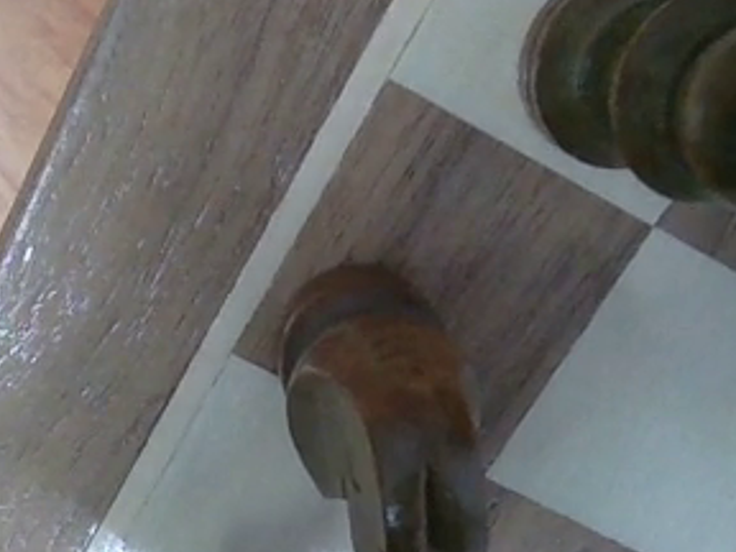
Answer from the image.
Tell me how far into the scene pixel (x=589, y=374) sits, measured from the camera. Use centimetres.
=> Around 10 centimetres.
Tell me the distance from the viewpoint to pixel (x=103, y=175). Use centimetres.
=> Around 9 centimetres.
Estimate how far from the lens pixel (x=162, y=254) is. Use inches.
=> Around 4 inches.
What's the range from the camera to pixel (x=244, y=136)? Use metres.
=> Around 0.09 metres.
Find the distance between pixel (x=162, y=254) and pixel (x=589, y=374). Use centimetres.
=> Around 4 centimetres.
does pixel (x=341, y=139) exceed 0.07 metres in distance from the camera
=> Yep.
